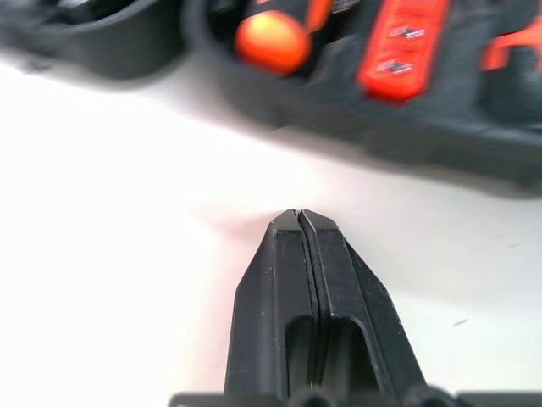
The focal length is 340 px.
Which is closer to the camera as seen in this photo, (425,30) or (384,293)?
(384,293)

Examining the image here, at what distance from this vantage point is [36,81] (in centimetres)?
13.4

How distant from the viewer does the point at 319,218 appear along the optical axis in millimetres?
88

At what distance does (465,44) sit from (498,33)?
0.011 meters

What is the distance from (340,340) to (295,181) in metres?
0.061

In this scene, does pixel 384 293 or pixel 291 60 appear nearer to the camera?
pixel 384 293

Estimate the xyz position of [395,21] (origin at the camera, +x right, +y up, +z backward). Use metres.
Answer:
(0.037, 0.054, -0.098)

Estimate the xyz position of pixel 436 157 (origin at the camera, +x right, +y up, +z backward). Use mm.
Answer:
(50, 14, -100)

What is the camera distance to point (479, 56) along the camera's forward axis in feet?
0.316

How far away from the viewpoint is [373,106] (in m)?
0.093

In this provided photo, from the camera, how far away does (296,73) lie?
4.11 inches

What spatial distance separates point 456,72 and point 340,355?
84 millimetres

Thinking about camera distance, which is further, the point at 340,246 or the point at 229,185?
the point at 229,185

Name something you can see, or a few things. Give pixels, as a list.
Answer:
- case wall [475, 153]

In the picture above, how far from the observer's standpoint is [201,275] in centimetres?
10.0

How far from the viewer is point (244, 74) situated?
9.8 cm

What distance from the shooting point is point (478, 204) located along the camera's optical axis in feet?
0.337
